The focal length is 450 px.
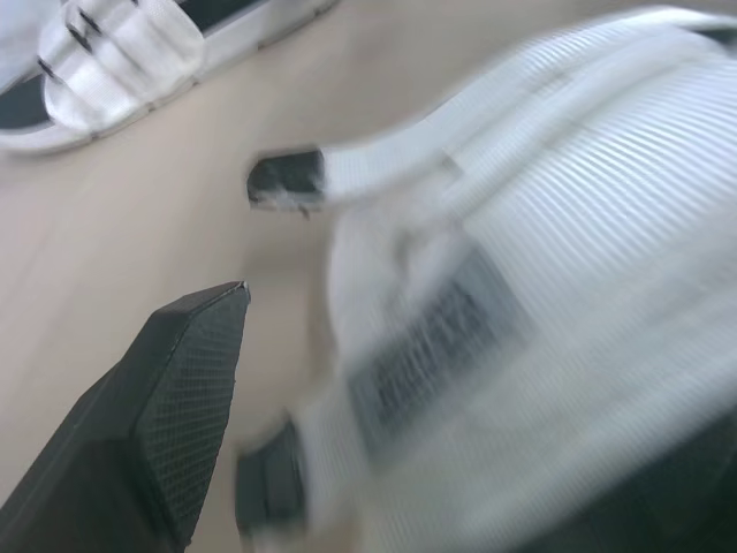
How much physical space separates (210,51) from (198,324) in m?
0.275

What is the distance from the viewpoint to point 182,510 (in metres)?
0.066

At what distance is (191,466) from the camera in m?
0.070

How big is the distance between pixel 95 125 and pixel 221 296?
267 mm

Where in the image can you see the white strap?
(552, 264)

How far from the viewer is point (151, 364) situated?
65mm

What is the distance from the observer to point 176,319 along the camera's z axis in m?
0.073

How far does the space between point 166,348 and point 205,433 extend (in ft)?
0.060

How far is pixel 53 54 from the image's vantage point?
0.898 feet

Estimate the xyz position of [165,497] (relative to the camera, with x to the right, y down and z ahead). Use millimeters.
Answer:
(-29, 31, 62)

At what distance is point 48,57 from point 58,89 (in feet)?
0.062

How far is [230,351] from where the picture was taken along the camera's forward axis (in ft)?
0.293

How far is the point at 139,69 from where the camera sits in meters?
0.284

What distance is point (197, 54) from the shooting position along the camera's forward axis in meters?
0.291

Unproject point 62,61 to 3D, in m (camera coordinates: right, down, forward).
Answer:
(-0.188, -0.128, 0.274)
